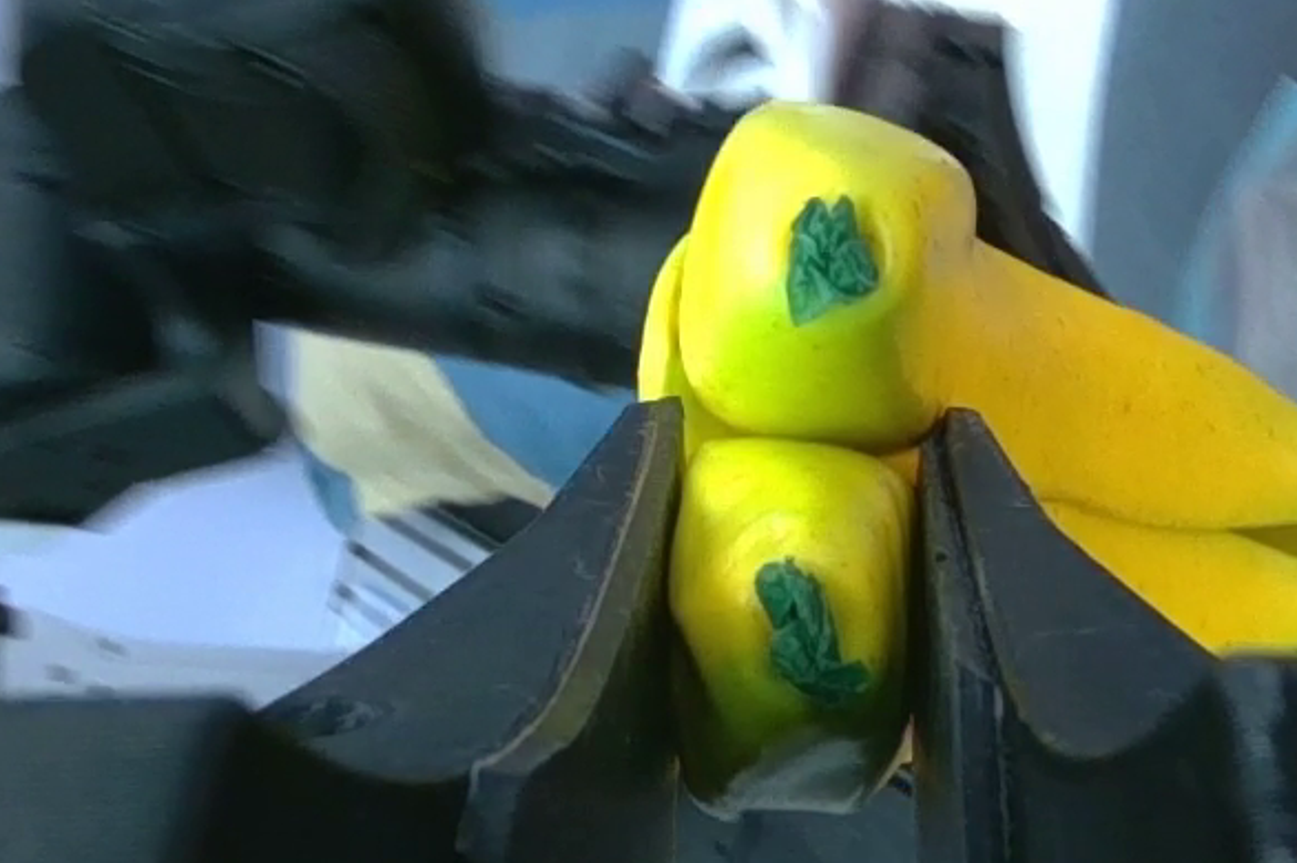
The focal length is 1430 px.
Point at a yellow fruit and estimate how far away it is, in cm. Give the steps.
Position in the image: (793, 525)
Opposite edges: (782, 806), (794, 441)
Size in pixels = √((794 - 782)² + (806 - 441)²) = 365 px
Physical size ≈ 3.0 cm
Depth = focal length · physical size / size in pixels = 1430 · 3.0 / 365 = 11.8 cm
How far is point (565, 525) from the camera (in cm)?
10.7
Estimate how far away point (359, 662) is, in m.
0.082
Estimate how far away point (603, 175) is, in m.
0.259
